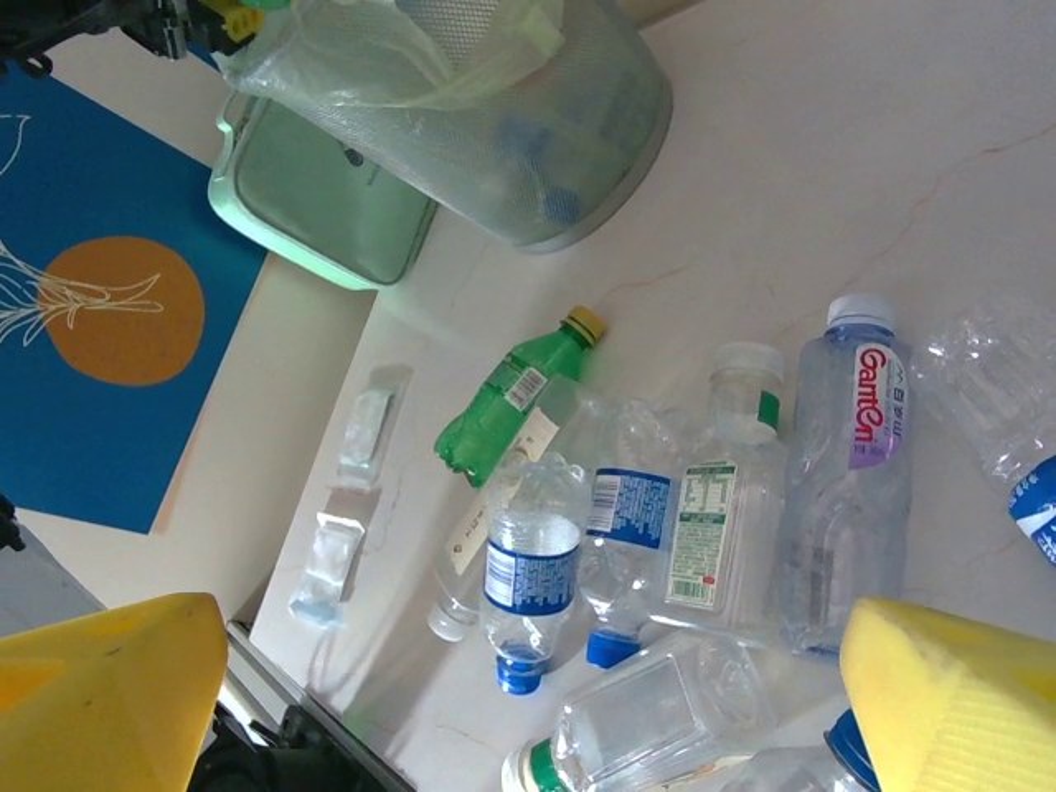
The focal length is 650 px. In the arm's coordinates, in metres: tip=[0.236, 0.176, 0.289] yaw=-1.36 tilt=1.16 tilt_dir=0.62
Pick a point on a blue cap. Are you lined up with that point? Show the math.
Blue cap: pixel (845, 741)
Where the gripper would land if it went straight down: (977, 727)
Error right in the picture: about -0.042 m
Error up in the picture: about -0.005 m
Picture right, in the arm's axes = (cos(yaw), sin(yaw)) = (cos(-1.36), sin(-1.36)) = (0.209, -0.978)
Picture up, in the arm's axes = (-sin(yaw), cos(yaw)) = (0.978, 0.209)
Move = error right * picture right + error up * picture up = -0.042 * (0.209, -0.978) + (-0.005) * (0.978, 0.209) = (-0.014, 0.040) m
Target = tip + move = (0.236, 0.176) + (-0.014, 0.040) = (0.222, 0.216) m
Distance to move = sqrt((-0.014)^2 + 0.040^2) = 0.042 m
Lined up (within 0.02 m)? 0.042 >= 0.02, so no
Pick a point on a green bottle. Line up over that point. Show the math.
Green bottle: pixel (474, 441)
Where the gripper would land if it went straight down: (977, 727)
Error right in the picture: about -0.256 m
Error up in the picture: about 0.198 m
Picture right, in the arm's axes = (cos(yaw), sin(yaw)) = (cos(-1.36), sin(-1.36)) = (0.209, -0.978)
Picture up, in the arm's axes = (-sin(yaw), cos(yaw)) = (0.978, 0.209)
Move = error right * picture right + error up * picture up = -0.256 * (0.209, -0.978) + 0.198 * (0.978, 0.209) = (0.140, 0.292) m
Target = tip + move = (0.236, 0.176) + (0.140, 0.292) = (0.376, 0.468) m
Distance to move = sqrt(0.140^2 + 0.292^2) = 0.324 m
Already lined up (within 0.02 m)? 0.324 >= 0.02, so no
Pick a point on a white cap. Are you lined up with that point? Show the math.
White cap: pixel (852, 309)
Where the gripper would land if it went straight down: (977, 727)
Error right in the picture: about 0.010 m (measured parallel to the ground, though from here the point appears left of the landing spot)
Error up in the picture: about 0.190 m
Picture right, in the arm's axes = (cos(yaw), sin(yaw)) = (cos(-1.36), sin(-1.36)) = (0.209, -0.978)
Picture up, in the arm's axes = (-sin(yaw), cos(yaw)) = (0.978, 0.209)
Move = error right * picture right + error up * picture up = 0.010 * (0.209, -0.978) + 0.190 * (0.978, 0.209) = (0.188, 0.030) m
Target = tip + move = (0.236, 0.176) + (0.188, 0.030) = (0.424, 0.206) m
Distance to move = sqrt(0.188^2 + 0.030^2) = 0.190 m
Lined up (within 0.02 m)? 0.190 >= 0.02, so no
